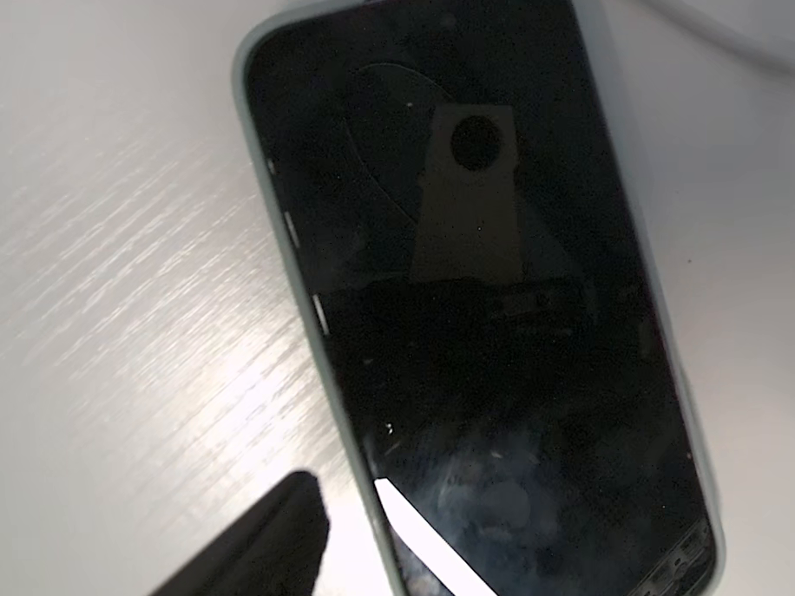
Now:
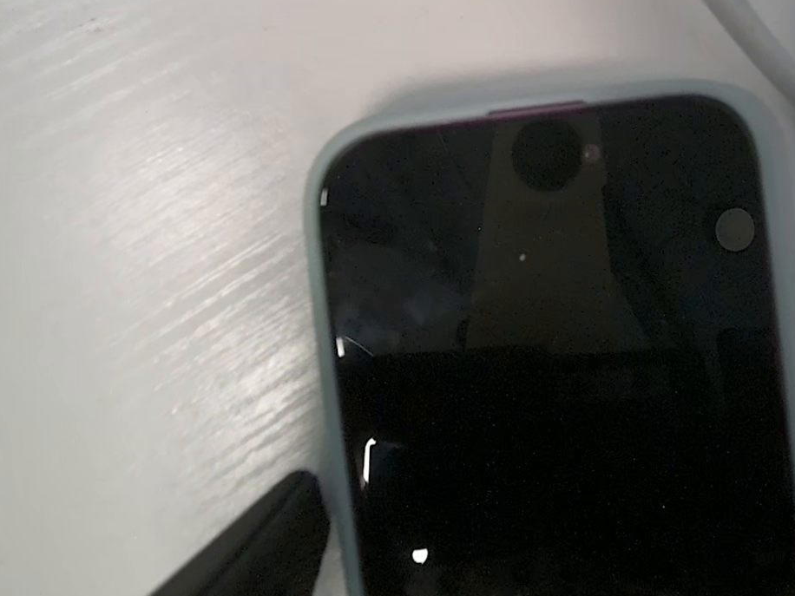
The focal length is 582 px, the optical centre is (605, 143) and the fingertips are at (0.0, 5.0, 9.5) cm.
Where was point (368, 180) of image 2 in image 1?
[280, 66]
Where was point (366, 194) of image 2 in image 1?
[278, 76]
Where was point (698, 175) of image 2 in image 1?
[535, 31]
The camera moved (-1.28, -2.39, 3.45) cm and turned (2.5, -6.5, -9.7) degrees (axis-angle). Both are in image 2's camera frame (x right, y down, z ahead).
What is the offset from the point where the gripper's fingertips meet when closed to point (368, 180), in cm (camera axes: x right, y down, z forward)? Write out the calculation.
Match in image 1: (280, 66)
Lens distortion: small
With the camera's turn undone = (280, 66) rotated by (-2.5, 6.5, 9.7) degrees = (377, 50)
Parallax in y = 50 - 180 = -130 px
Pixels from centre = 50 - 143 = -93 px
Depth = (focal length · move down - pixels from centre · move ahead) / parallax = (582 · (-2.39) - (-93) · 3.45) / (-130) = (-1390.98 - (-320.85)) / (-130) = -1070.13 / (-130) = 8.2 cm
Right of the camera = (x - centre x) · depth / focal length = (368 - 605) · 8.2 / 582 = -3.3 cm
Down from the camera = (y - centre y) · depth / focal length = (180 - 143) · 8.2 / 582 = 0.5 cm
Offset = (right, down, depth) - fingertips = (-3.3, 0.5, 8.2) - (0.0, 5.0, 9.5) = (-3.3, -4.5, -1.3) cm
Would the fingertips close on that exact spot? no
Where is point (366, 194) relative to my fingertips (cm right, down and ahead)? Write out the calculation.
Match in image 1: (278, 76)
Lens distortion: small
With the camera's turn undone = (278, 76) rotated by (-2.5, 6.5, 9.7) degrees = (374, 59)
Parallax in y = 59 - 194 = -135 px
Pixels from centre = 59 - 143 = -84 px
Depth = (focal length · move down - pixels from centre · move ahead) / parallax = (582 · (-2.39) - (-84) · 3.45) / (-135) = (-1390.98 - (-289.8)) / (-135) = -1101.18 / (-135) = 8.2 cm
Right of the camera = (x - centre x) · depth / focal length = (366 - 605) · 8.2 / 582 = -3.4 cm
Down from the camera = (y - centre y) · depth / focal length = (194 - 143) · 8.2 / 582 = 0.7 cm
Offset = (right, down, depth) - fingertips = (-3.4, 0.7, 8.2) - (0.0, 5.0, 9.5) = (-3.4, -4.3, -1.3) cm
Would the fingertips close on that exact spot? no
